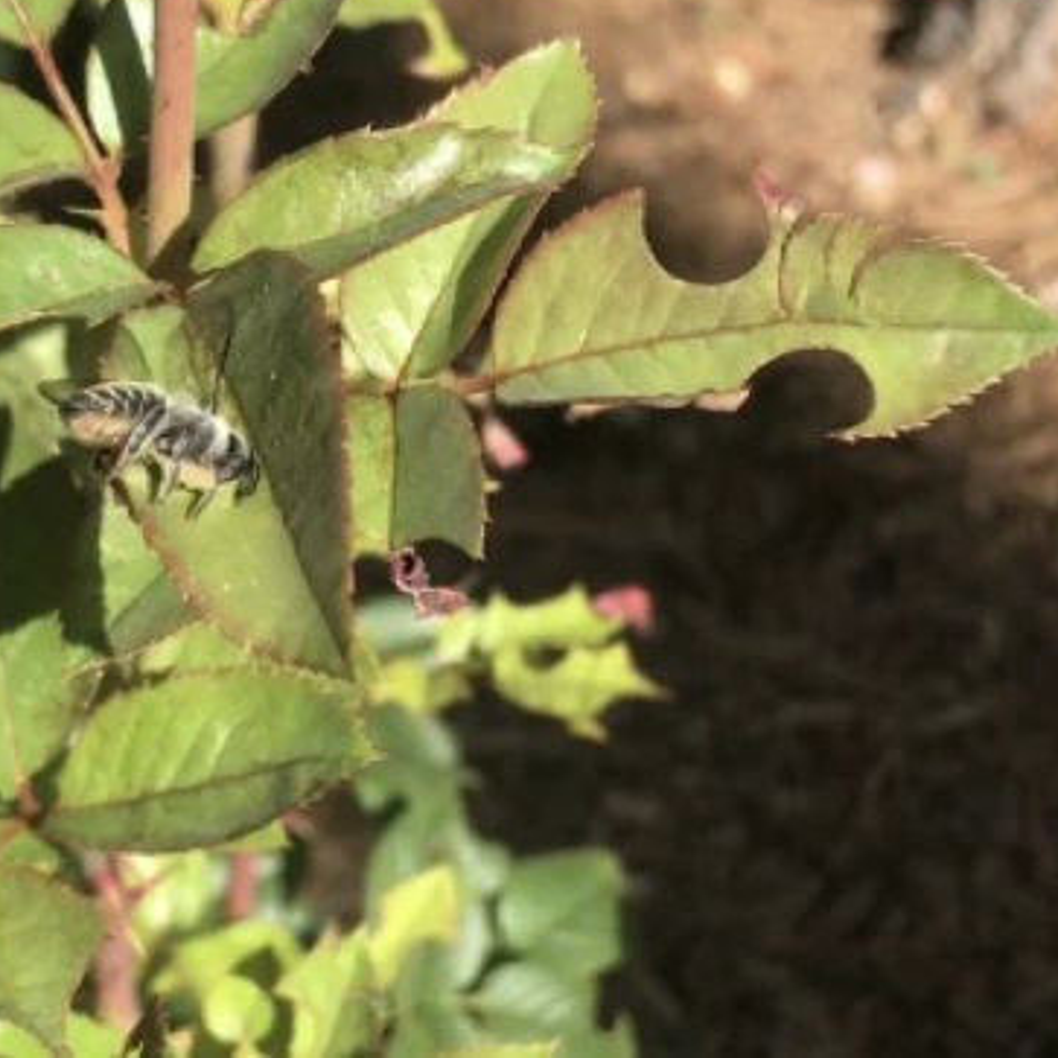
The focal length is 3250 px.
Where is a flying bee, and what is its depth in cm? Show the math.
Position in the image: (158, 435)
Edge pixels: (42, 389), (260, 479)
Apparent size = sqrt((260 - 42)**2 + (479 - 389)**2) = 236 px
Actual size ~ 1.3 cm
Distance from the camera = focal length * actual size / apparent size = 3250 * 1.3 / 236 = 17.9 cm
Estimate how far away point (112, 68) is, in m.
0.213
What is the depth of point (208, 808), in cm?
20.9
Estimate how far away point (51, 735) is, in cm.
22.5
